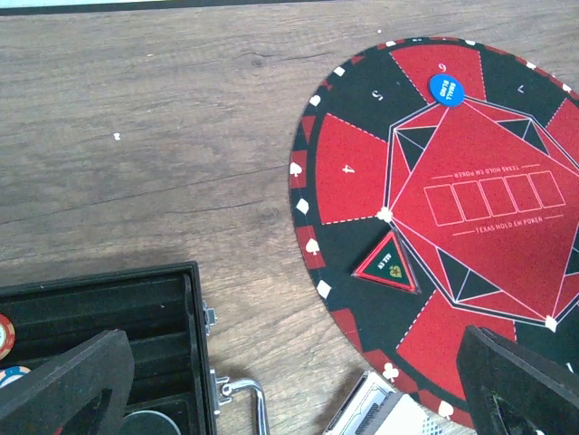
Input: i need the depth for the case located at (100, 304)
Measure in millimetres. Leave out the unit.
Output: 281
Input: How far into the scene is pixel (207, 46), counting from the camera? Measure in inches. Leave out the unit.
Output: 16.1
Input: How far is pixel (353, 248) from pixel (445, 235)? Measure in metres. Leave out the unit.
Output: 0.107
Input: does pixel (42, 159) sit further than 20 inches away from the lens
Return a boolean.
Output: False
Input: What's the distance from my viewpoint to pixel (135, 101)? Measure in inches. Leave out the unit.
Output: 14.4
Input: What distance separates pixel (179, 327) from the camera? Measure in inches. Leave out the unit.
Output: 11.5
